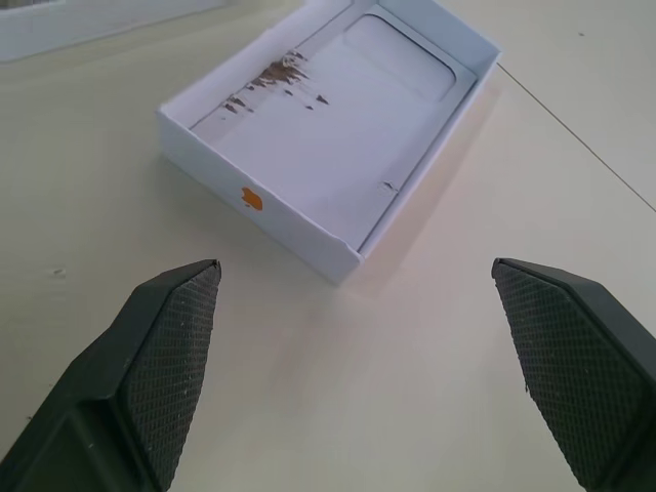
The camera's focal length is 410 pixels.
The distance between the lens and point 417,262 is 19.3 cm.
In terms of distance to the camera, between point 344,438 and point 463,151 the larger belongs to point 463,151.
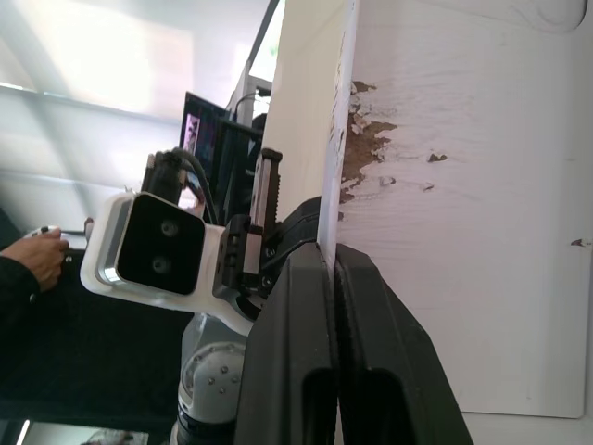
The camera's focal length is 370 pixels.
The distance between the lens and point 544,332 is 14.7 cm.
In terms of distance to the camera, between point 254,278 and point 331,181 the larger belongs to point 254,278.
